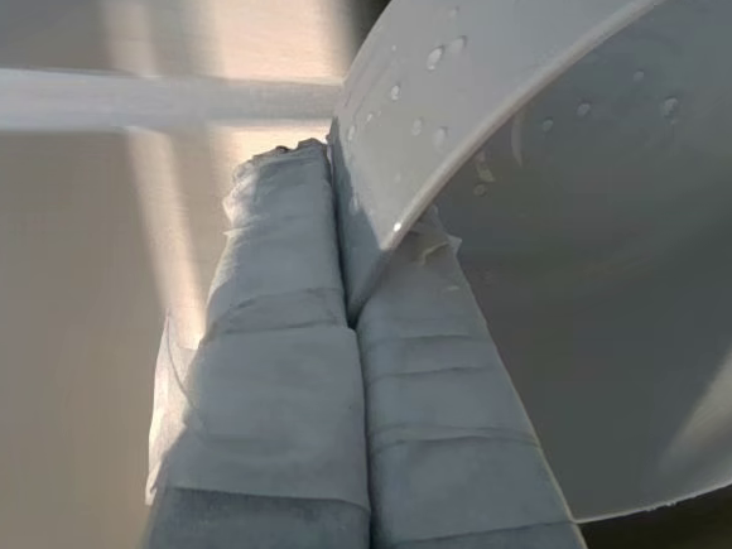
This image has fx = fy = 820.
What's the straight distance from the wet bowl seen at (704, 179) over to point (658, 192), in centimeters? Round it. approx 1 cm
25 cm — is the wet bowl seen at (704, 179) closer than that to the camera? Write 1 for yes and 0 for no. 1
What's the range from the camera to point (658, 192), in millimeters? About 180 mm from the camera.
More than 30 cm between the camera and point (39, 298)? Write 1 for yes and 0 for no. 1
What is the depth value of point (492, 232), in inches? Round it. Maybe 7 in.
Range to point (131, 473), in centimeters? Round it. Estimated at 50 cm.
